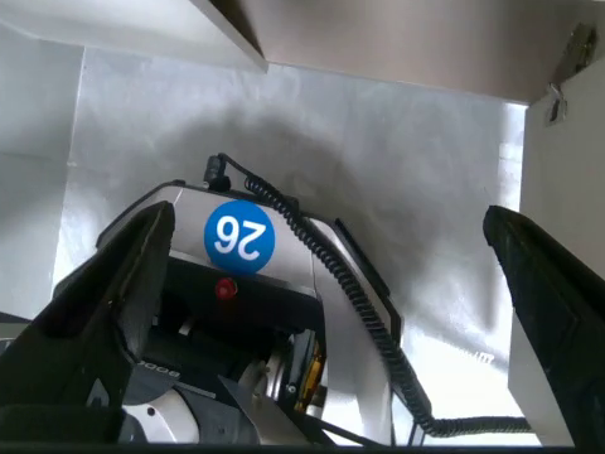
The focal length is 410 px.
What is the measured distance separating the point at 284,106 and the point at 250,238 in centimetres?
28.5

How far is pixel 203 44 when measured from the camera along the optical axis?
1.953 feet

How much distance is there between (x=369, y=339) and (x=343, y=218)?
257 millimetres

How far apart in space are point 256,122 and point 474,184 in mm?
382

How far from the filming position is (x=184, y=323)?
1.967ft

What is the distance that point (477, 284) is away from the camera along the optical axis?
683mm

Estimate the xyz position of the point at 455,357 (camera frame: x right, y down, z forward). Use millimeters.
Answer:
(266, 227, 720)

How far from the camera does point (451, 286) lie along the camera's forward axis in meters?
0.694

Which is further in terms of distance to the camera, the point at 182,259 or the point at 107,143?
the point at 107,143

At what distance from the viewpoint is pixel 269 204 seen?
20.91 inches

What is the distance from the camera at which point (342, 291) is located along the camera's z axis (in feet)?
1.700

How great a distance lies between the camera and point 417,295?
70.8 cm

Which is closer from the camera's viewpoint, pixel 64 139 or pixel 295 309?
pixel 295 309

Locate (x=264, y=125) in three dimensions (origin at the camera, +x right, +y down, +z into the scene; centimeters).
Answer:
(-6.8, -17.9, 73.1)

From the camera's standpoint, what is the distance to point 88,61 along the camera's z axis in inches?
31.26

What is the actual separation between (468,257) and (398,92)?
0.290 m

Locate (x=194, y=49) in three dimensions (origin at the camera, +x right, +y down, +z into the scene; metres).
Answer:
(-0.165, -0.272, 0.631)

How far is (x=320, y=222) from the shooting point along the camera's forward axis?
520 millimetres

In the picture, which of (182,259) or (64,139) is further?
(64,139)

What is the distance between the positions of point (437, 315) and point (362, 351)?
241mm

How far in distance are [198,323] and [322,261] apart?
212mm
